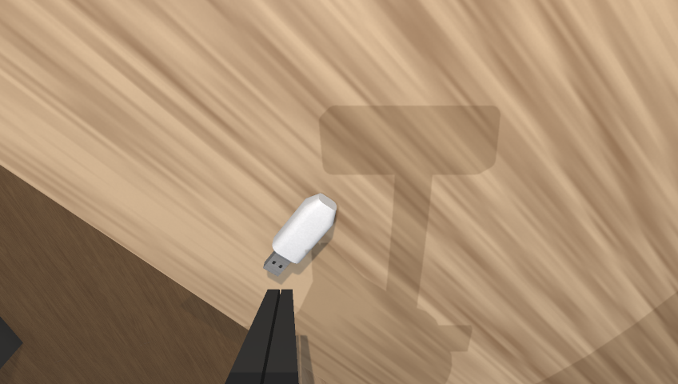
How much is the distance from the spot at x=305, y=119 to the plug at x=301, y=233?
Answer:
The 3D distance between the spot at x=305, y=119 and the plug at x=301, y=233 comes to 47 millimetres.
How much greater is the camera distance to the spot at x=412, y=287 than to the spot at x=487, y=42?
Answer:
From the viewpoint, the spot at x=412, y=287 is farther than the spot at x=487, y=42 by approximately 52 millimetres.
Depth of the plug at x=301, y=233 from the viewer?
Answer:
Along the camera's viewing axis, the plug at x=301, y=233 is 167 millimetres out.
camera to the spot at x=8, y=62 distance pls
Answer:
The spot at x=8, y=62 sits 147 millimetres from the camera.
Could you tell me how far apart the spot at x=8, y=62 and the spot at x=209, y=254 really are?
Answer:
From the spot at x=8, y=62 to the spot at x=209, y=254 it is 105 millimetres.
